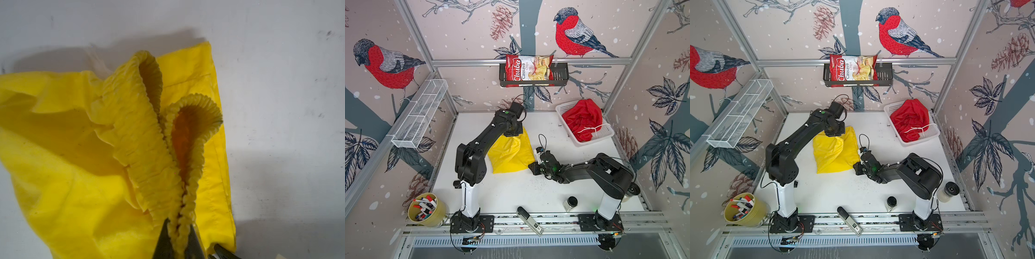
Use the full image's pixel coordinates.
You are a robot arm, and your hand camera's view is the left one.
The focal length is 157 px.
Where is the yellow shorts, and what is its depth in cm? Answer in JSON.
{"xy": [75, 193], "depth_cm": 18.4}
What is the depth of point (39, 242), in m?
0.230
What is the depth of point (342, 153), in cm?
27.6
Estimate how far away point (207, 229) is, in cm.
24.5
